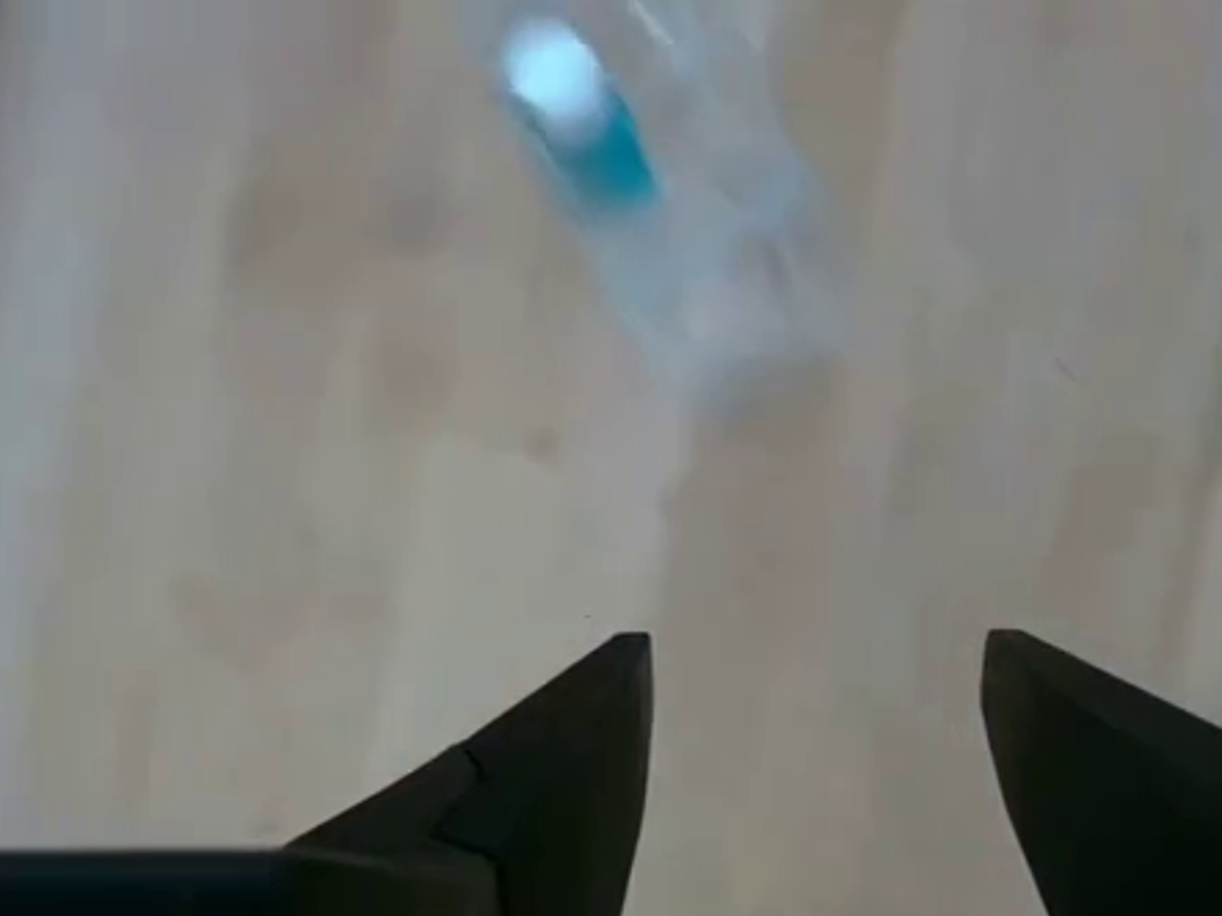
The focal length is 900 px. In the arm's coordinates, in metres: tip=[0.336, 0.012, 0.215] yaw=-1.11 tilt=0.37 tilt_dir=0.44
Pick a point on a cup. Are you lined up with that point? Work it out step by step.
Cup: pixel (718, 235)
Where the gripper would land: (758, 570)
Gap right in the picture ≈ -0.013 m
Gap up in the picture ≈ 0.122 m
Picture right, in the arm's axes = (cos(yaw), sin(yaw)) = (cos(-1.11), sin(-1.11)) = (0.445, -0.896)
Picture up, in the arm's axes = (-sin(yaw), cos(yaw)) = (0.896, 0.445)
Move = gap right × picture right + gap up × picture up = -0.013 × (0.445, -0.896) + 0.122 × (0.896, 0.445) = (0.104, 0.066) m
New position = tip + move = (0.336, 0.012) + (0.104, 0.066) = (0.440, 0.078) m
Distance to move = √(0.104² + 0.066²) = 0.123 m
Lined up (within 0.02 m)? 0.123 ≥ 0.02, so no
